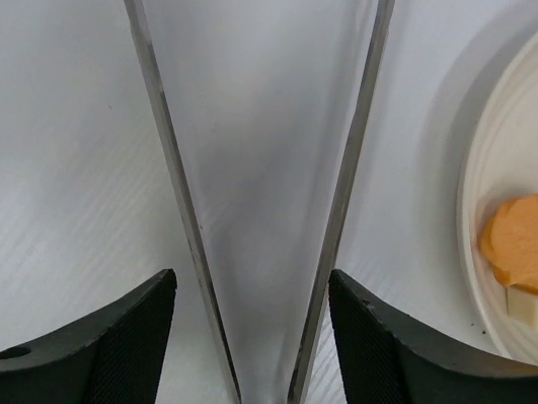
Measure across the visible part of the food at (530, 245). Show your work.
Actual size: about 4.1 cm
Edge pixels: (530, 195), (530, 291)
Size in the image = 291 - 195 = 96 px
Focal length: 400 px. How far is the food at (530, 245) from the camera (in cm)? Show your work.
Distance = focal length * actual size / size in the image = 400 * 4.1 / 96 = 17.1 cm
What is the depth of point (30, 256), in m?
0.171
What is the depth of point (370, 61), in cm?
17.7
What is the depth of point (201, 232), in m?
0.175
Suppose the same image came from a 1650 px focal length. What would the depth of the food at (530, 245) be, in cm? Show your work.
Distance = focal length * actual size / size in the image = 1650 * 4.1 / 96 = 70.5 cm
